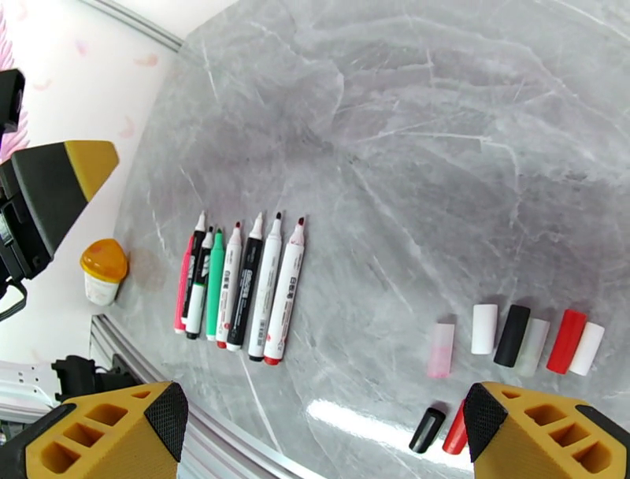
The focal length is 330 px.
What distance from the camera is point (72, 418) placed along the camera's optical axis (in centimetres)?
5.4

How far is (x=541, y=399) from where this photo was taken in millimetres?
69

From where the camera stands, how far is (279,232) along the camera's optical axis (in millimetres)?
308

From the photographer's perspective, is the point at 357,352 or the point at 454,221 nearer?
the point at 454,221

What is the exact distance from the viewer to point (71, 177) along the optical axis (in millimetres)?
130

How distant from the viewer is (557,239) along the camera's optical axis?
6.90 inches

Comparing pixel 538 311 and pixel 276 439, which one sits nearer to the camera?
pixel 538 311

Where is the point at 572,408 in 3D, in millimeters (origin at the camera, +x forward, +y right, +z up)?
(59, 66, -45)

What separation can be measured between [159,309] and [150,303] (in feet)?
0.120

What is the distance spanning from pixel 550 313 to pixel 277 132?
315 mm

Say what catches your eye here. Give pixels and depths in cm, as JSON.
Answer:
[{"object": "orange lid", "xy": [102, 272], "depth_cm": 47.8}, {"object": "red cap", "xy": [455, 429], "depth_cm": 17.4}, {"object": "black cap", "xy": [427, 429], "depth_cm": 18.6}]

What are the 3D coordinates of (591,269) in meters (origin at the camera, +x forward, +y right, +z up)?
(0.157, 0.170, -0.018)

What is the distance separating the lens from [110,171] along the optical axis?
0.155 m

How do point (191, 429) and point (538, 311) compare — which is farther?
point (191, 429)

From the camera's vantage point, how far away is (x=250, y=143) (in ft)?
1.241

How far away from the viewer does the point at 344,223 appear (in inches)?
10.86

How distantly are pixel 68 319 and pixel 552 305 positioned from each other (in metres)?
0.877

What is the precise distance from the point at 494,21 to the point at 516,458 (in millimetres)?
327
